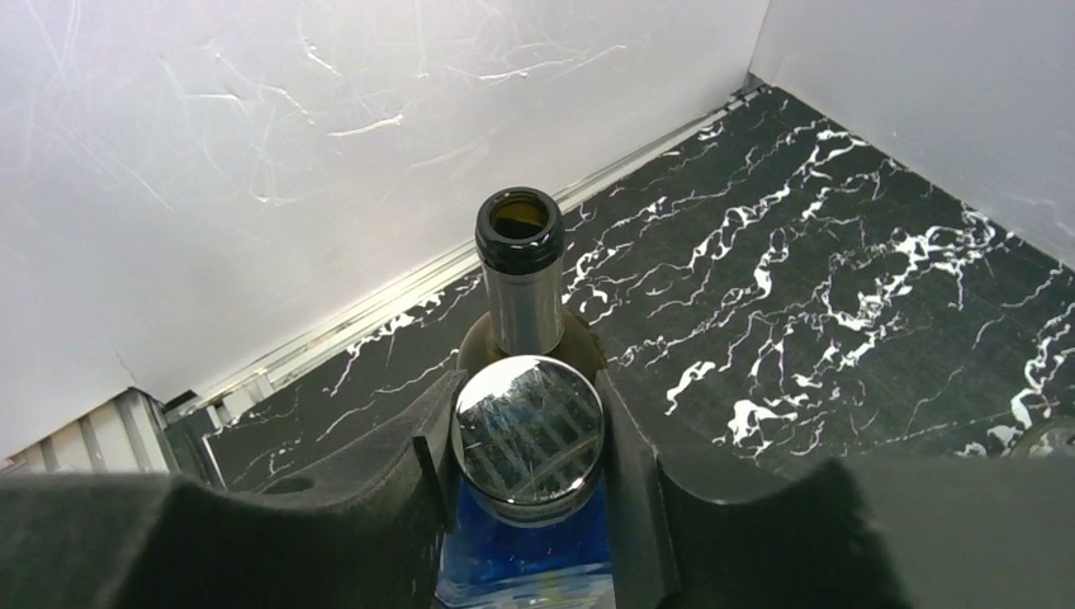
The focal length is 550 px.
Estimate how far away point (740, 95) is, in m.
0.707
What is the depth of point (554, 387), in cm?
12.3
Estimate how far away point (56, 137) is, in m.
0.305
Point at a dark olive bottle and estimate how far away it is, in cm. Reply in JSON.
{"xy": [527, 326], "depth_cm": 20.2}
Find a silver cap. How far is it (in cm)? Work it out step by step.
Location: (527, 425)
Edges: (527, 355), (527, 527)
Size in pixels = 527 − 355 = 172 px
True size ≈ 3.7 cm
Distance from the camera = focal length × true size ÷ size in pixels = 550 × 3.7 ÷ 172 = 11.8 cm
